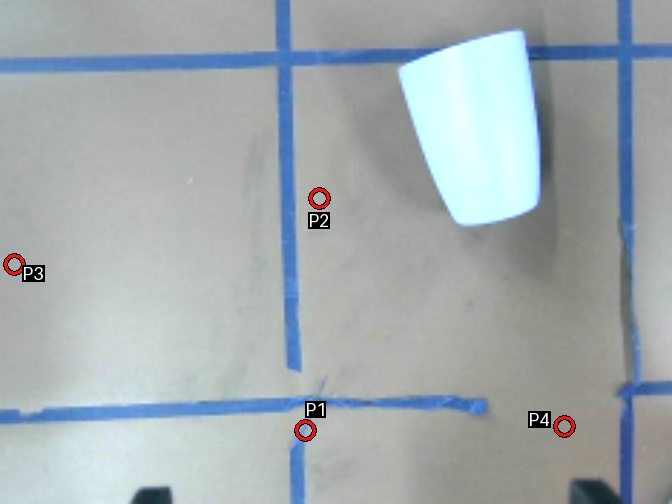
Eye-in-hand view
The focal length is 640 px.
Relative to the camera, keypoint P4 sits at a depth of 458mm.
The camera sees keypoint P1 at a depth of 445mm.
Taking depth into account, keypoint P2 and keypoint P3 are 213mm apart.
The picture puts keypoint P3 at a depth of 428mm.
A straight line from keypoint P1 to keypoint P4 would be 185mm long.
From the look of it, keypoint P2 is 443mm from the camera.
